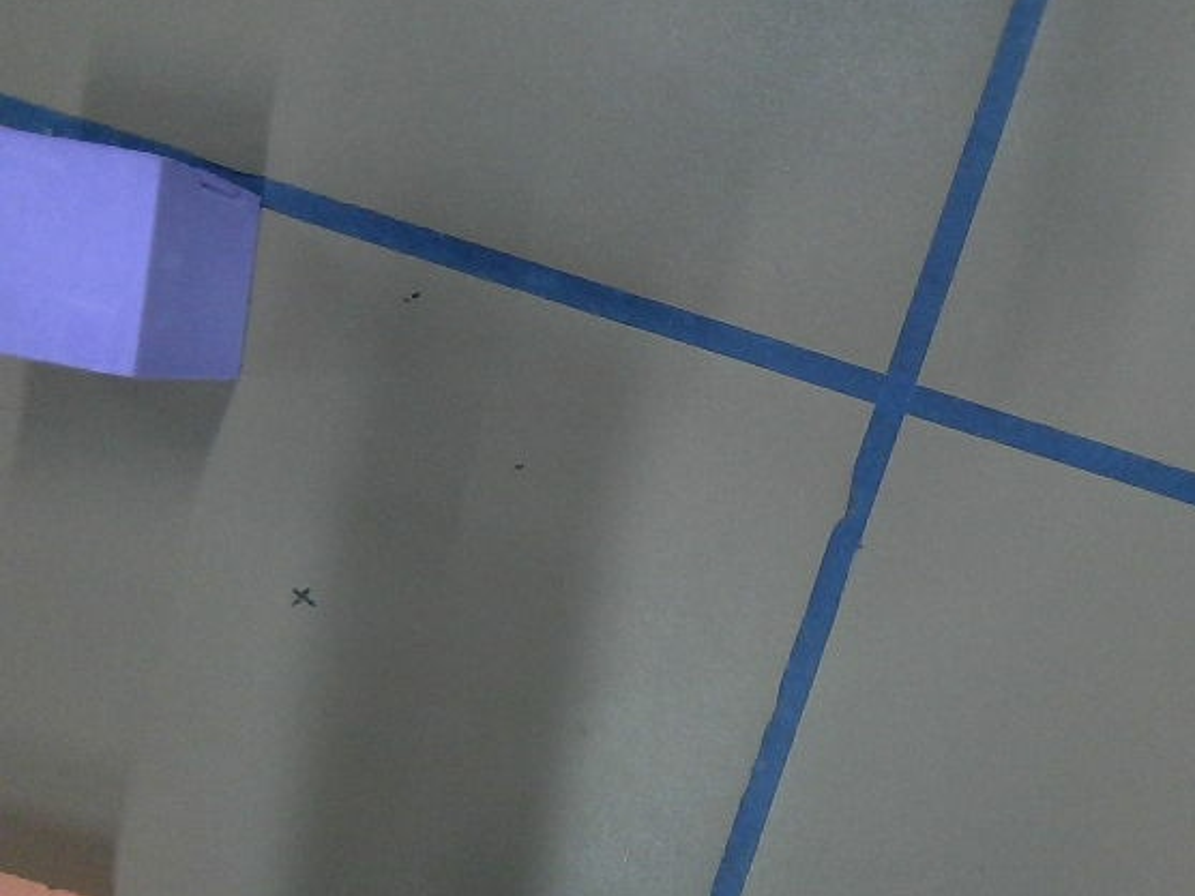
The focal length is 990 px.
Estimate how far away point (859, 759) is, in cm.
33.2
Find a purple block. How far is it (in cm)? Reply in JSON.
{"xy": [125, 247], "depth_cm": 26.2}
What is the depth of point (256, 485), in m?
0.327
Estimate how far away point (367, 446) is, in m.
0.325
